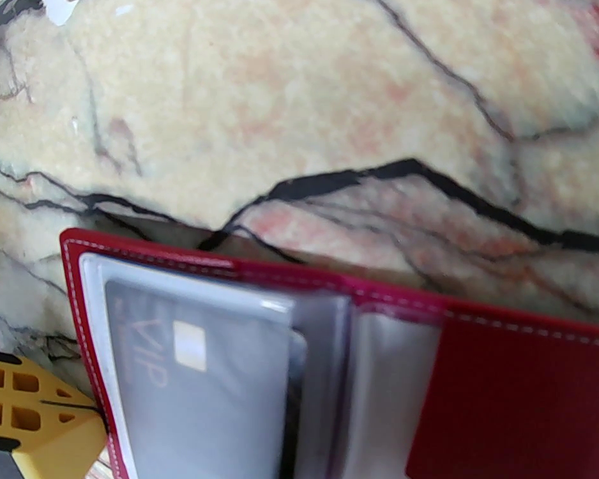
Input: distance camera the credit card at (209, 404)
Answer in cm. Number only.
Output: 9.2
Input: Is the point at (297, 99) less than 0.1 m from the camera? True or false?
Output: True
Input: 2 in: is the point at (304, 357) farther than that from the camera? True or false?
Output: True
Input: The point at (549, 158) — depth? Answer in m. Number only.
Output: 0.064
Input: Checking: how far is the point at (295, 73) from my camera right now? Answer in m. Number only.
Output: 0.079
